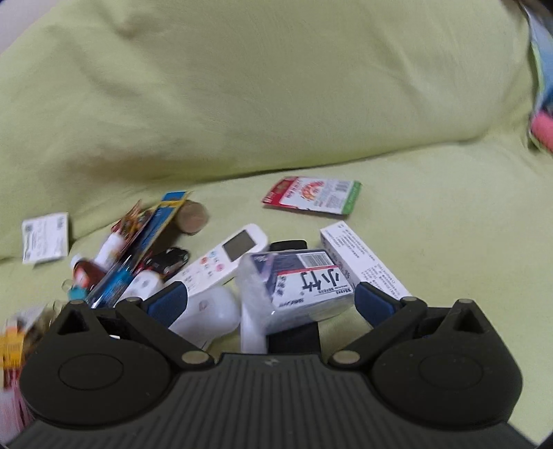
The distance between the lens and the surface at x=391, y=290 is 16.7 cm.
The direct distance between the surface at x=331, y=276 and the surface at x=287, y=121 works out to 26.9 cm.
Straight-line distance, the surface at x=215, y=117 to the surface at x=391, y=290: 31.8 cm.
